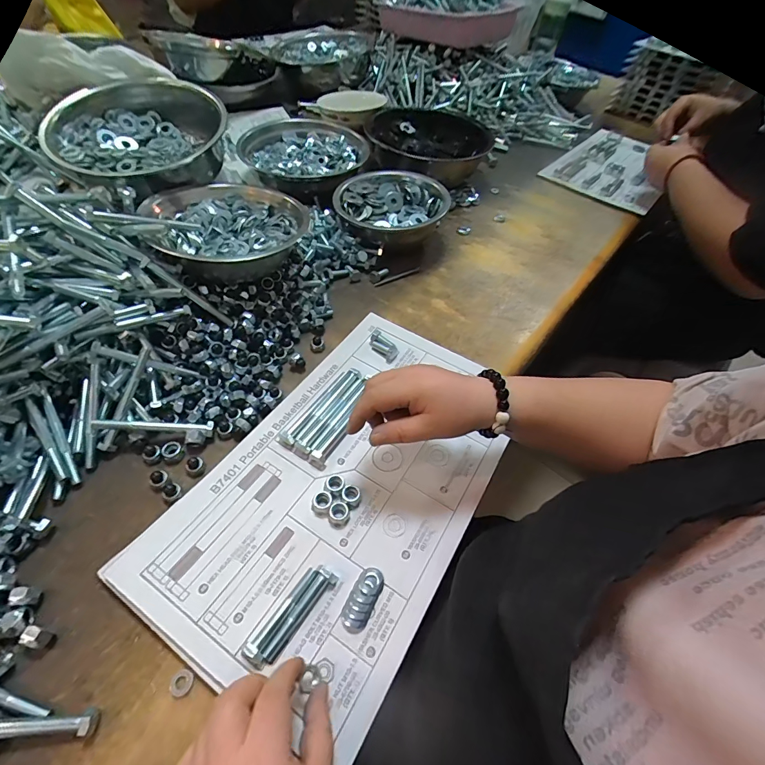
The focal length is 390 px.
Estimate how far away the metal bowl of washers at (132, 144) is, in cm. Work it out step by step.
Edge pixels: (38, 137), (223, 137)
True span ≈ 24.5 cm
Span in the image = 223 − 38 = 185 px
Depth = focal length × true span / span in the image = 390 × 24.5 / 185 = 51.6 cm
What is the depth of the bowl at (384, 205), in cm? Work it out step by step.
Edge pixels: (332, 206), (450, 206)
True span ≈ 18.8 cm
Span in the image = 450 − 332 = 118 px
Depth = focal length × true span / span in the image = 390 × 18.8 / 118 = 62.1 cm
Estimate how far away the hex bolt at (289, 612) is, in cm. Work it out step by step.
Edge pixels: (330, 571), (250, 664)
True span ≈ 9.3 cm
Span in the image = √((330 − 250)² + (664 − 571)²) = 123 px
Depth = focal length × true span / span in the image = 390 × 9.3 / 123 = 29.5 cm
